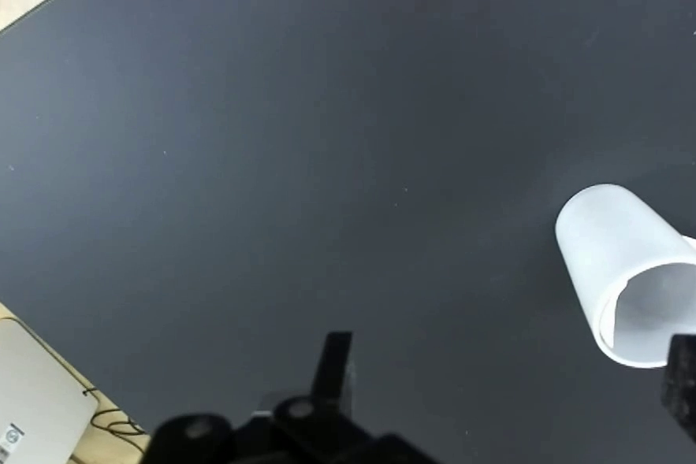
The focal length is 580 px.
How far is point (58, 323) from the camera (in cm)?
50.9
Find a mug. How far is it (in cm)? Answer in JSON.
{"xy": [659, 282], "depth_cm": 43.8}
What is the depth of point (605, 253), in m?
0.375
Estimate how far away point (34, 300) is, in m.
0.495
